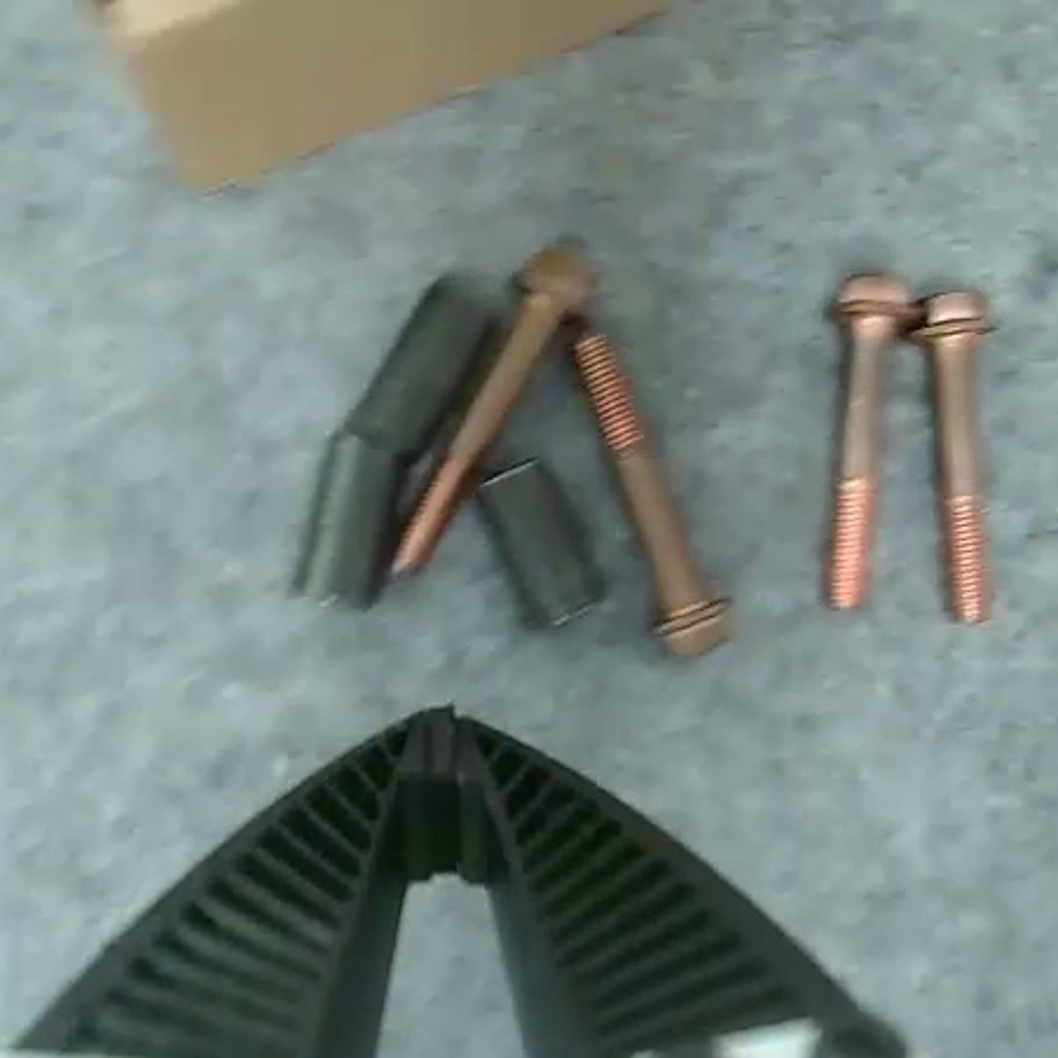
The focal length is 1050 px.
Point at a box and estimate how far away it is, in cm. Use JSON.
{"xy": [249, 83], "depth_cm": 19.2}
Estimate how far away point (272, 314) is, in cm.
23.3
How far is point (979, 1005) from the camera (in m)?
0.25
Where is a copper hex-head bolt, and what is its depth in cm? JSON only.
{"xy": [956, 317], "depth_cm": 23.7}
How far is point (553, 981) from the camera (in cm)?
8.5
